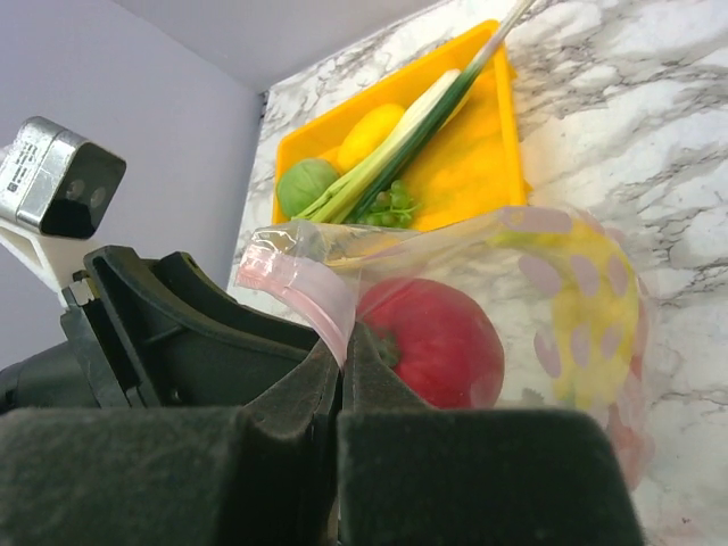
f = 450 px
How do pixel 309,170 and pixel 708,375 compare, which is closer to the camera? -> pixel 708,375
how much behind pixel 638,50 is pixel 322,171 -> 6.7 inches
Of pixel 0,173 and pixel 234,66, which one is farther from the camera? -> pixel 234,66
